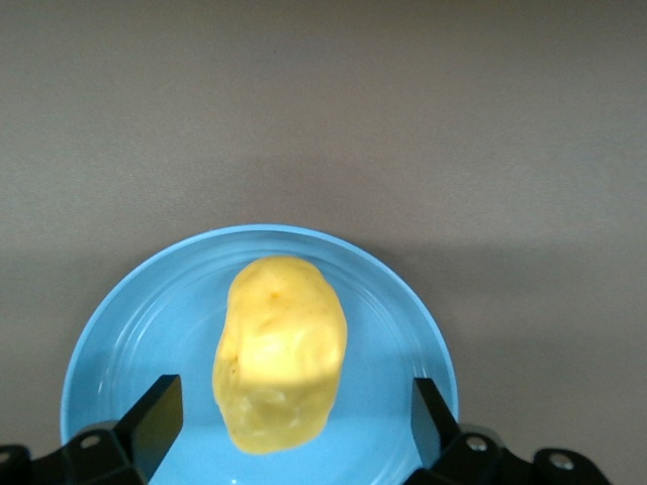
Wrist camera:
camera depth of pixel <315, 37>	8.4in
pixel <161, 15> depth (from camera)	8.2in
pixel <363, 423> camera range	8.6in
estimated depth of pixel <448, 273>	8.8in
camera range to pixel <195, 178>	8.4in
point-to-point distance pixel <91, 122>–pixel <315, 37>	5.1in
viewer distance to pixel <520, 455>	9.1in
